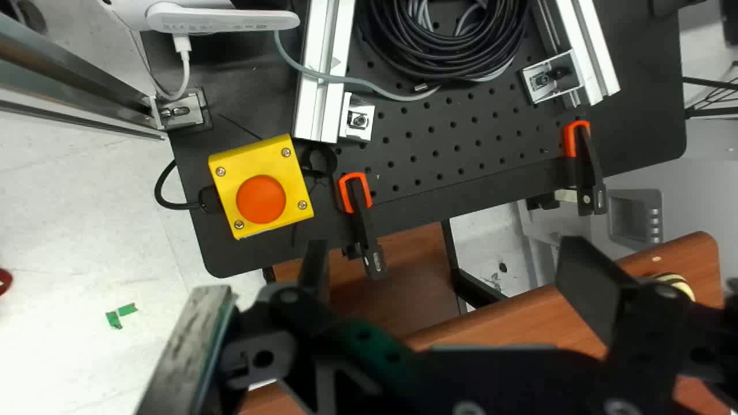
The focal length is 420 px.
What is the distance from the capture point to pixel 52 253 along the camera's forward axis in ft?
3.413

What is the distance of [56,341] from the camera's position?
107.5cm

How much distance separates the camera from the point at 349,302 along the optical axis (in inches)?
41.46

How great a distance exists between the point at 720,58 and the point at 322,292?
1.452 m

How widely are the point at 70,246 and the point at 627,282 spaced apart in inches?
48.51

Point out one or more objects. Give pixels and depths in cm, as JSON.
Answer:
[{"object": "tabletop", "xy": [519, 320], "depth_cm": 46.9}]

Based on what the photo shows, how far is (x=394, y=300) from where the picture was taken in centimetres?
107.7

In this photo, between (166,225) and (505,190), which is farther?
(166,225)

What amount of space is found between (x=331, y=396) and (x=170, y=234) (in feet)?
3.653

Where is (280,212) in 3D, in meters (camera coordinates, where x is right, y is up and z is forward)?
(-0.084, -0.004, 0.396)

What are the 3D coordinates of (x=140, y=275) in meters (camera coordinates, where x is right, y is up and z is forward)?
(-0.590, -0.171, 1.092)

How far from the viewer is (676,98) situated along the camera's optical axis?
533 millimetres

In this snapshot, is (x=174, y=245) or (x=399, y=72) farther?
(x=174, y=245)

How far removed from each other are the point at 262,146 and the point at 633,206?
0.816 metres

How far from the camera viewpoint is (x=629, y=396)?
0.072 meters

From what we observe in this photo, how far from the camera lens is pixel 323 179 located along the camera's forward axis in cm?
44.5

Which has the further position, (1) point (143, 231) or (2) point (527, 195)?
(1) point (143, 231)

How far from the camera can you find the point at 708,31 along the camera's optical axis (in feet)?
3.659
